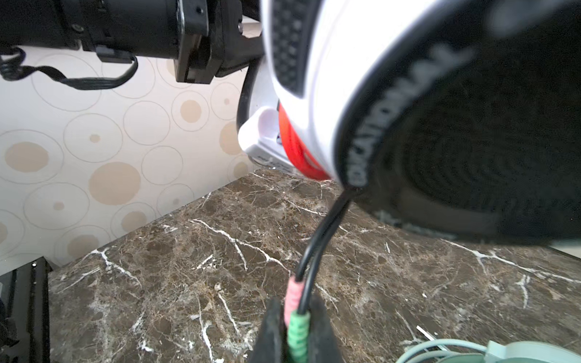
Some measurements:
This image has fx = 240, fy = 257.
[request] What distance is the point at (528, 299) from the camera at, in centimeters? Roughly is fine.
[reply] 37 cm
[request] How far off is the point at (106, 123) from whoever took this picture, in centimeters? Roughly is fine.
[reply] 56 cm
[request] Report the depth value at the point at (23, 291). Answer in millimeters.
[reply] 485 mm
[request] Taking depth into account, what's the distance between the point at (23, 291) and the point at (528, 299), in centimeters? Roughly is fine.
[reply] 88 cm
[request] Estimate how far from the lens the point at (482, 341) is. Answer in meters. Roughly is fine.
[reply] 0.34 m
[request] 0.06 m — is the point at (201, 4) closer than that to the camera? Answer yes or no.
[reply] No
